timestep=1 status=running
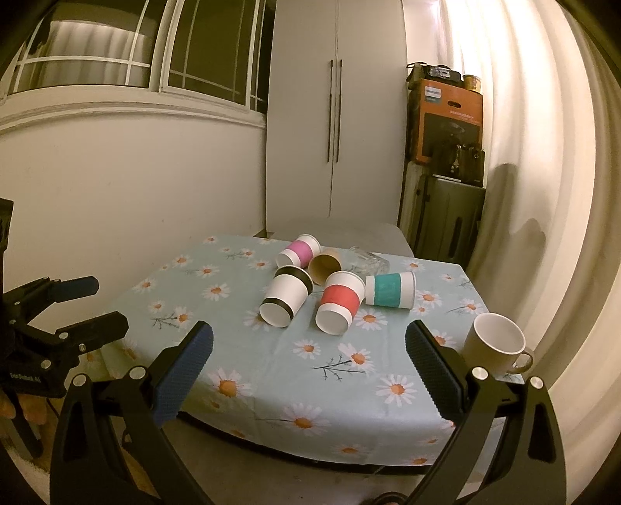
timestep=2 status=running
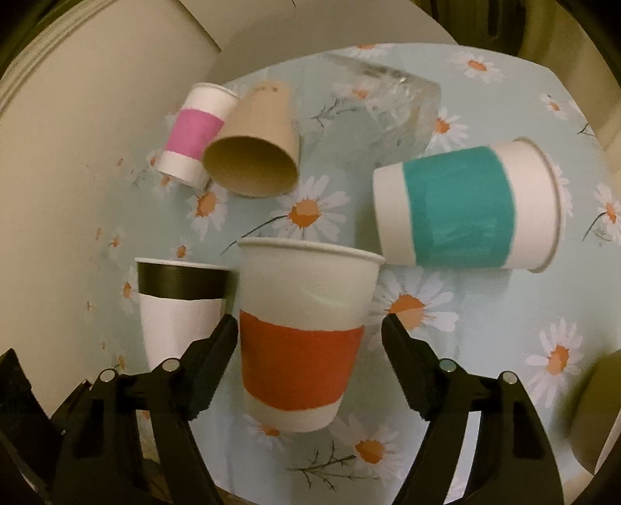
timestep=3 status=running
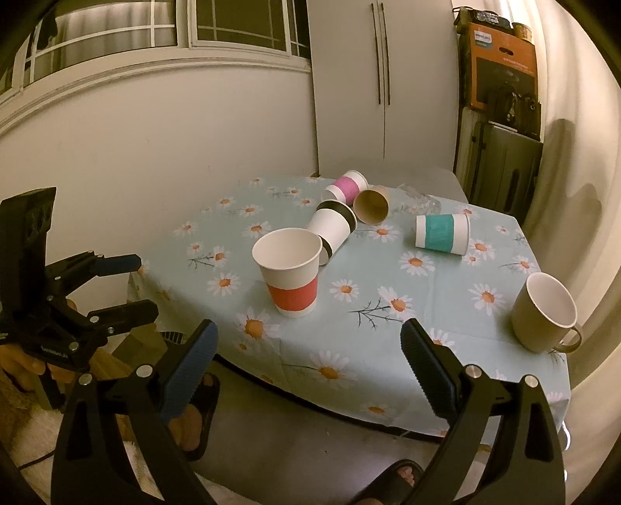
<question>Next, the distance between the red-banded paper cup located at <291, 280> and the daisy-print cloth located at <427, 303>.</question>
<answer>Approximately 18.5 cm</answer>
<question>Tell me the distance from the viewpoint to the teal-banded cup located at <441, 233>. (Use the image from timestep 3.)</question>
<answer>Approximately 33.1 cm</answer>
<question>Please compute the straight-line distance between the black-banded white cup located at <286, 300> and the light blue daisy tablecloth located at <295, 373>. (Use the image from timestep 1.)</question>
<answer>Approximately 11.6 cm</answer>
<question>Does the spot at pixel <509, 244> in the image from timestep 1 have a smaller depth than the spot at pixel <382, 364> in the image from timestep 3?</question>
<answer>Nope</answer>
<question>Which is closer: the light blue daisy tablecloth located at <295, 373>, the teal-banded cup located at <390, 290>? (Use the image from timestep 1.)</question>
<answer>The light blue daisy tablecloth</answer>
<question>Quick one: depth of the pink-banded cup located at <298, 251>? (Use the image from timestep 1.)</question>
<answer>Approximately 52.6 cm</answer>
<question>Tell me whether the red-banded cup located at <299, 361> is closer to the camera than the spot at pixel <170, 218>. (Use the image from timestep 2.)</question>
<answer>Yep</answer>
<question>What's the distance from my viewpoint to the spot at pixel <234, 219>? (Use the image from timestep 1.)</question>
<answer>Approximately 145.7 cm</answer>
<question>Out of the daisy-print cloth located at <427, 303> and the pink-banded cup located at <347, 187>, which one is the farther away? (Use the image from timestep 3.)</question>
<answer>The pink-banded cup</answer>
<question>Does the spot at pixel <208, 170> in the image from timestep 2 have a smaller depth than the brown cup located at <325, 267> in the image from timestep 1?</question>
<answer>Yep</answer>
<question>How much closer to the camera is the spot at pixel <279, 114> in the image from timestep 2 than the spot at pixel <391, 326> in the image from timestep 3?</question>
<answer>12.8 cm</answer>
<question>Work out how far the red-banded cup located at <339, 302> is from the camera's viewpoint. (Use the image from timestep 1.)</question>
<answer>Approximately 35.5 cm</answer>
